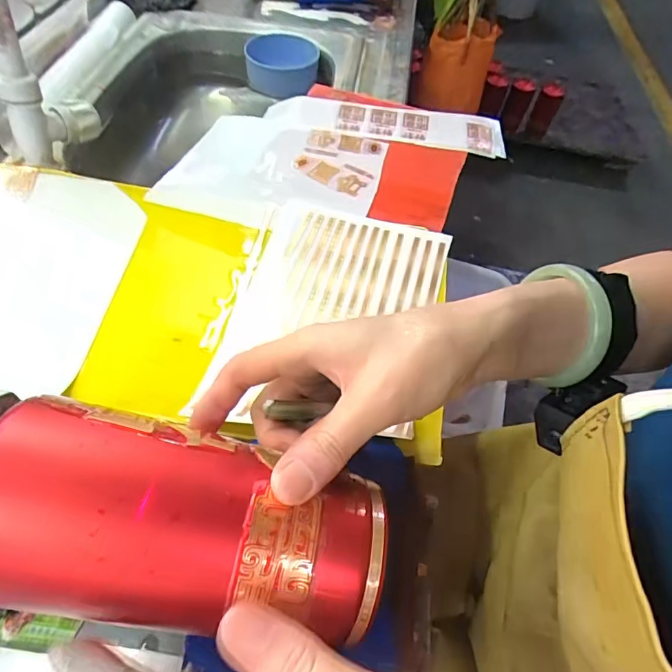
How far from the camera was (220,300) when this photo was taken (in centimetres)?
40.4

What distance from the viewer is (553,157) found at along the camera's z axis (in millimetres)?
2055

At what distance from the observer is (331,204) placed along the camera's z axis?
1.571 feet

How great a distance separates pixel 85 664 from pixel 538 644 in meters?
0.24

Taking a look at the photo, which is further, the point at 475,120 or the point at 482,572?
the point at 475,120

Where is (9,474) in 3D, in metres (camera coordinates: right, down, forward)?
(-0.129, 0.055, 0.187)

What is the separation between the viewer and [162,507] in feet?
0.64

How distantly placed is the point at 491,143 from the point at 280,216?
29.5cm

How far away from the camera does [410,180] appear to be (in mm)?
528

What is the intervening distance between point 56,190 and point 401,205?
345 millimetres

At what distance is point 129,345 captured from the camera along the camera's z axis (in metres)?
0.38

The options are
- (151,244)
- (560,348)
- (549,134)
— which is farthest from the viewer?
(549,134)

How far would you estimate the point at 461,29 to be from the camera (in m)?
1.08

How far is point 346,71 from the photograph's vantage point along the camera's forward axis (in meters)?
0.72

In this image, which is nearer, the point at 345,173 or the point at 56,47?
the point at 345,173

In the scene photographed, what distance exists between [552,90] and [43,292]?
7.124ft

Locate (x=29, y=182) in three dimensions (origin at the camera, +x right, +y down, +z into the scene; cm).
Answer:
(-30.1, -15.1, 46.3)

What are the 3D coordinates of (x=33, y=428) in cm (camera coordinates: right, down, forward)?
(-12.4, 3.8, 19.4)

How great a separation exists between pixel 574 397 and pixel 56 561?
28.6cm

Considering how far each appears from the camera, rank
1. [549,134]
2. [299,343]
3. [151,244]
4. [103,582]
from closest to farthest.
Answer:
[103,582], [299,343], [151,244], [549,134]

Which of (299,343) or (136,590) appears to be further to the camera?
(299,343)

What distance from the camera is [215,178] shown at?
505 mm

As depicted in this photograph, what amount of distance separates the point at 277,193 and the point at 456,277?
2.242 ft
